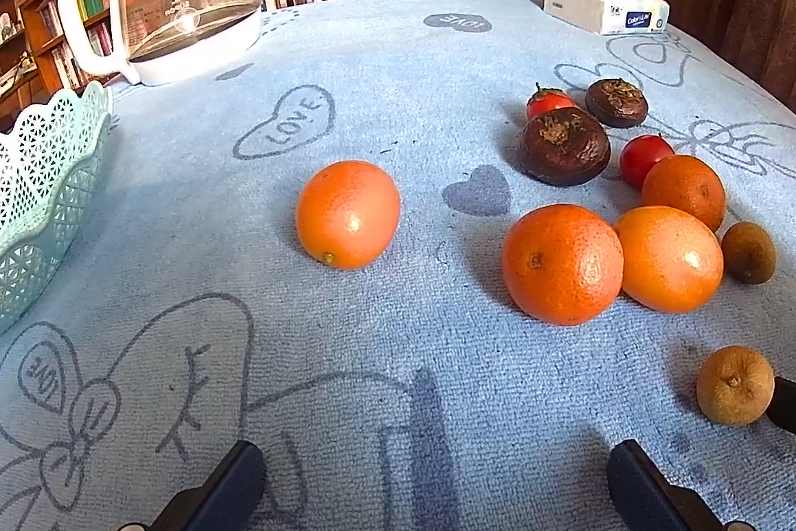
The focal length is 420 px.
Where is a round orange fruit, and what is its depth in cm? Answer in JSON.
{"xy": [561, 256], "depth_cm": 11.6}
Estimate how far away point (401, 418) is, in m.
0.118
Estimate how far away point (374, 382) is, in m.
0.125
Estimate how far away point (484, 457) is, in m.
0.112
